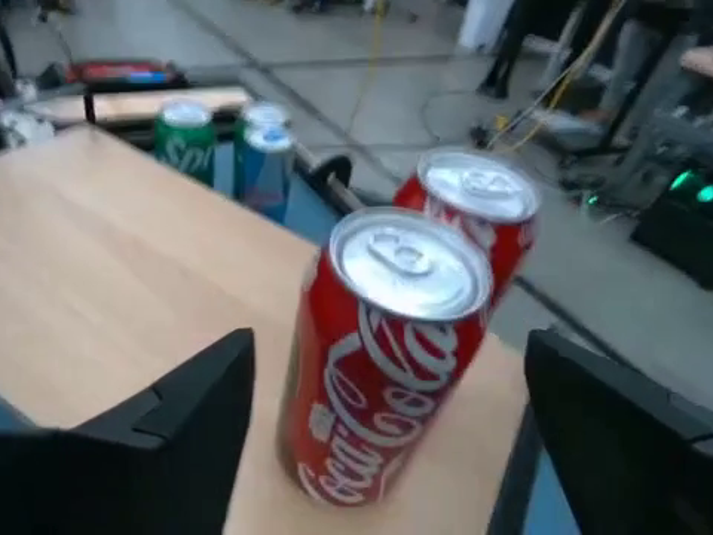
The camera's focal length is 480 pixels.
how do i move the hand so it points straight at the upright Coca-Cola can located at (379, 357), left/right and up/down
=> Move 0.1 centimeters to the left and 1.8 centimeters down to align with the upright Coca-Cola can located at (379, 357).
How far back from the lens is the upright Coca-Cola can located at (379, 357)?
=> It's about 14.2 centimeters away.
